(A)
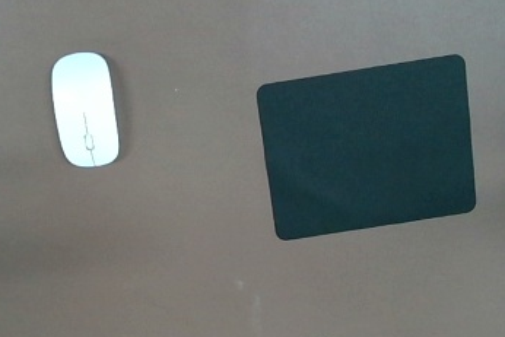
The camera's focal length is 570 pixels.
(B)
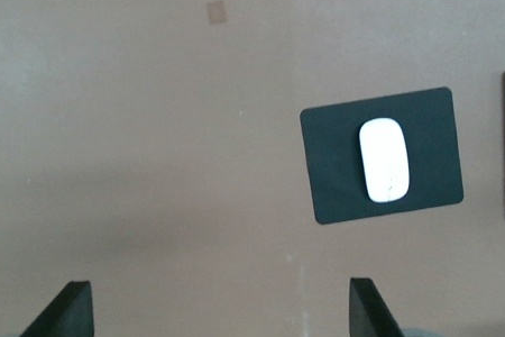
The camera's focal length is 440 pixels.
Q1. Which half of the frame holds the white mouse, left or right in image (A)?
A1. left

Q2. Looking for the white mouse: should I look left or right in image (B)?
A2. right

